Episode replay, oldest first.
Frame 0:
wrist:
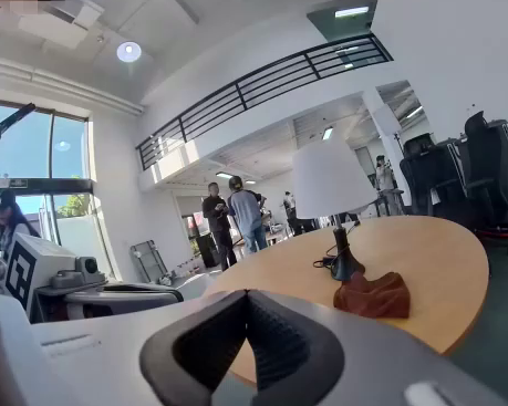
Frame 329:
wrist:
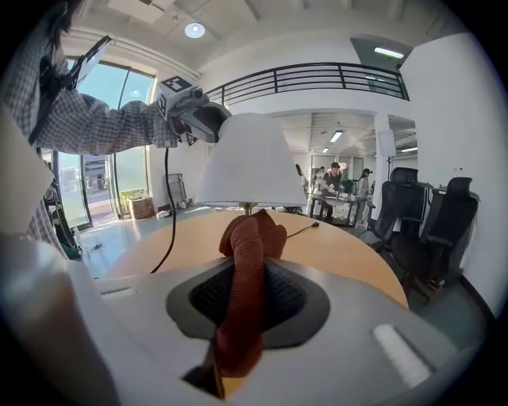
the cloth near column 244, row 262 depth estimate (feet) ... 0.3
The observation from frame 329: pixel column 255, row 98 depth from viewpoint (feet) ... 6.8
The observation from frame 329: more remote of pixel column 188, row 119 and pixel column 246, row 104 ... pixel column 246, row 104
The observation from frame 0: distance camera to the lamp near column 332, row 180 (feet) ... 1.1
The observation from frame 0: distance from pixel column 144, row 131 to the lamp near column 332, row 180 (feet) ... 15.5
